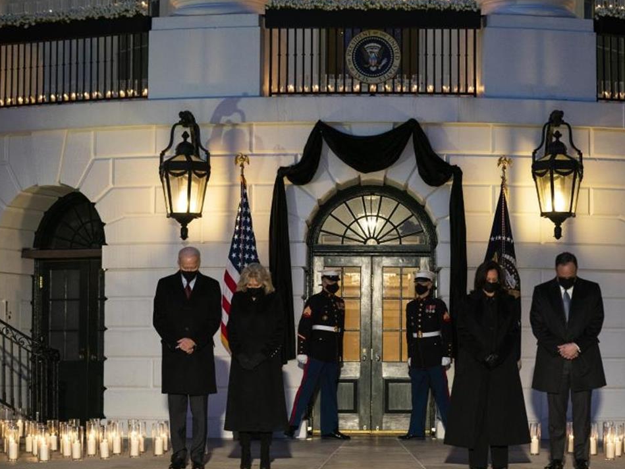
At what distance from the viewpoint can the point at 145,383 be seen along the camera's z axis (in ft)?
62.8

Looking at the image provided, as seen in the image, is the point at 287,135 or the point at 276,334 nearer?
the point at 276,334

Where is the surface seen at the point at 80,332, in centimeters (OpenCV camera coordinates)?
(-312, 132, 2091)

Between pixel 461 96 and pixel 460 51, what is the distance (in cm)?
76

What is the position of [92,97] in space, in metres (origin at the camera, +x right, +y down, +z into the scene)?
(-2.85, -1.78, 20.08)

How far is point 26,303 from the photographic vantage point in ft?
68.7

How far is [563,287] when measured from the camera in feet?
48.4

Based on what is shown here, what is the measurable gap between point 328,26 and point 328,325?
3.74m

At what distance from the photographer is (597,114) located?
19.1 meters

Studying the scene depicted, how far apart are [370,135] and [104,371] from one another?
14.8 feet

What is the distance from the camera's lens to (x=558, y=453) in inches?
577

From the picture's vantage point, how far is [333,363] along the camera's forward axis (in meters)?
18.6

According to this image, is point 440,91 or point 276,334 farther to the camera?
point 440,91

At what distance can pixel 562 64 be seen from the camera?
63.0 ft

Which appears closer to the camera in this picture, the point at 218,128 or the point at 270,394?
the point at 270,394

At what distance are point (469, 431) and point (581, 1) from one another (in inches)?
363

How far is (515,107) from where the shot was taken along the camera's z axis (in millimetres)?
18961

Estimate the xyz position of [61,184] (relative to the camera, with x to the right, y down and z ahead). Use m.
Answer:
(-3.21, -0.64, 19.84)

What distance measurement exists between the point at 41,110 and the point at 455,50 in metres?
5.35

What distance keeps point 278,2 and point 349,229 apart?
2.98 metres

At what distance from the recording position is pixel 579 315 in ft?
47.9
